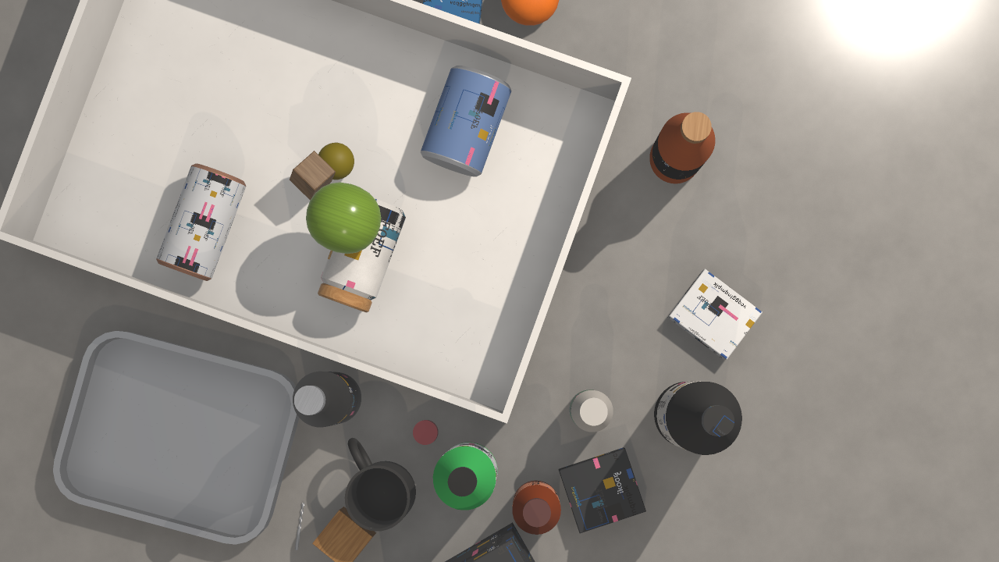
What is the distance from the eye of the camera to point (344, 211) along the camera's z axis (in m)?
1.709

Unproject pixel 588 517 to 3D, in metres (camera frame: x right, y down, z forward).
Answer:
(0.101, 0.268, 1.802)

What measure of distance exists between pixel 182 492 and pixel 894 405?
0.826 m

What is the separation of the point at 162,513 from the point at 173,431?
0.314ft

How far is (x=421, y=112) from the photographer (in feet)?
6.106

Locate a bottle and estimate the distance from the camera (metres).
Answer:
(465, 476), 1.644 metres

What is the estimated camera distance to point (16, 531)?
72.46 inches

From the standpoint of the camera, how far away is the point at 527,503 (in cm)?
170.5

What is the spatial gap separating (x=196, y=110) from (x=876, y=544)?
93.3 cm

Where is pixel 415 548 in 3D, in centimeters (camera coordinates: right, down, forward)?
(-9.6, 30.7, 183.2)

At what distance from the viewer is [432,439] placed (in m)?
1.820

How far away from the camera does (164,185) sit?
6.103 feet

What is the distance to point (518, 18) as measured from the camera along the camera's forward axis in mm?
1825

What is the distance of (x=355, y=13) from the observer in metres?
1.870

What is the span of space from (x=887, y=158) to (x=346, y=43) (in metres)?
0.645
